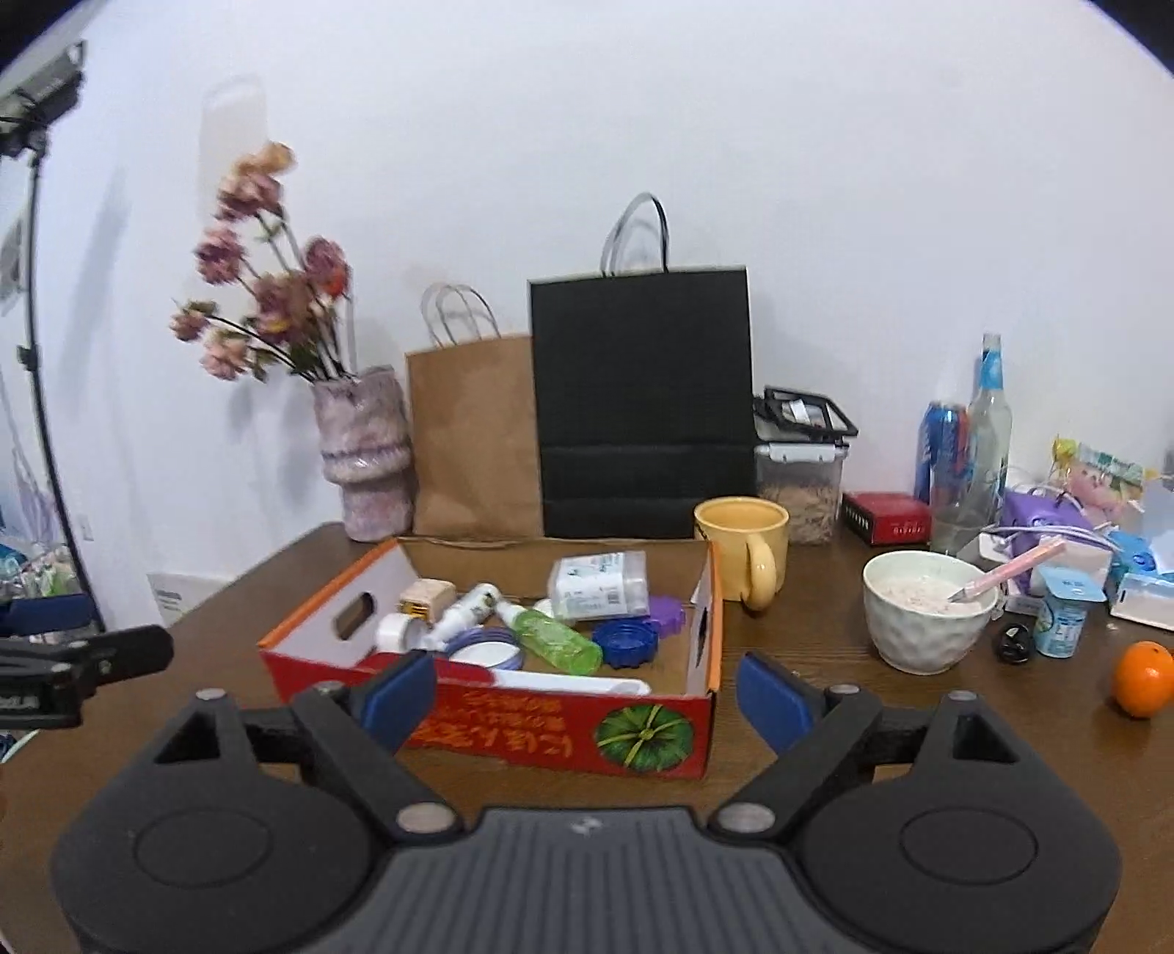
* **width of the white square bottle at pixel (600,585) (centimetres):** 8.4
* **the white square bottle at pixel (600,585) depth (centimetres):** 45.3
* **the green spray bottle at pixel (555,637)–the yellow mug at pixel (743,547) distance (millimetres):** 192
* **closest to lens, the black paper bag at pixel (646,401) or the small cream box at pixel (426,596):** small cream box
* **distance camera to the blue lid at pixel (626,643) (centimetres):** 42.8
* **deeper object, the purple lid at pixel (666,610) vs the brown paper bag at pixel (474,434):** brown paper bag
